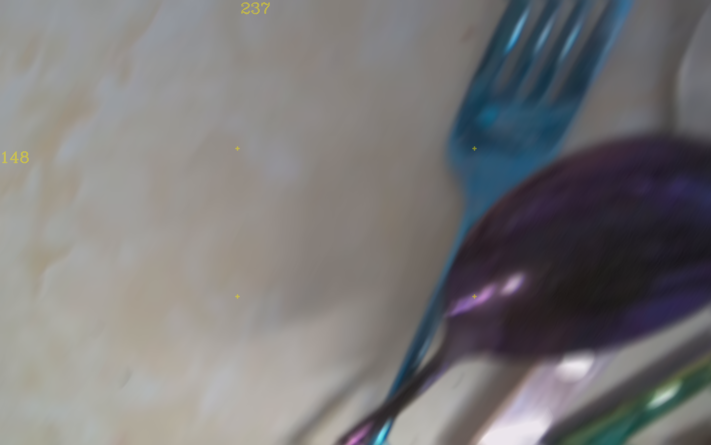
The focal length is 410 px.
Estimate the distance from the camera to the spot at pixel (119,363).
The camera is 5.1 inches from the spot at pixel (119,363).

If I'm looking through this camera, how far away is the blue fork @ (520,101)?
Roughly 4.2 inches from the viewpoint.

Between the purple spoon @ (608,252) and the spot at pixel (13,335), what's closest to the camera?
The purple spoon @ (608,252) is in front.

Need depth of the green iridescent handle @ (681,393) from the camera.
The camera is 4.4 inches from the green iridescent handle @ (681,393).

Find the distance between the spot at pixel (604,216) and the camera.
About 3.4 inches.

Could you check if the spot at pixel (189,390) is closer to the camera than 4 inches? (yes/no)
No

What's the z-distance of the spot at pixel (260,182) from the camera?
Roughly 4.5 inches.

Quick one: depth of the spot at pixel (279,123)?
4.4 inches.

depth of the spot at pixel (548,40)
About 4.1 inches from the camera.

